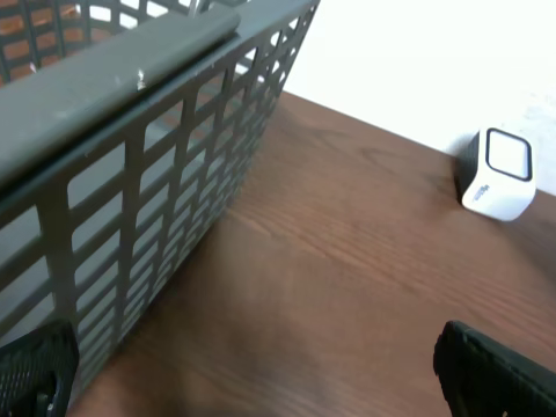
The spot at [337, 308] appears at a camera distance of 0.387 metres.
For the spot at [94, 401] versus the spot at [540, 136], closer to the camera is the spot at [94, 401].
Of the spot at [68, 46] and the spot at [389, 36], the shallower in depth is the spot at [68, 46].
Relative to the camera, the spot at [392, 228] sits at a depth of 0.496 metres.
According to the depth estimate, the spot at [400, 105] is 0.647 metres from the camera.
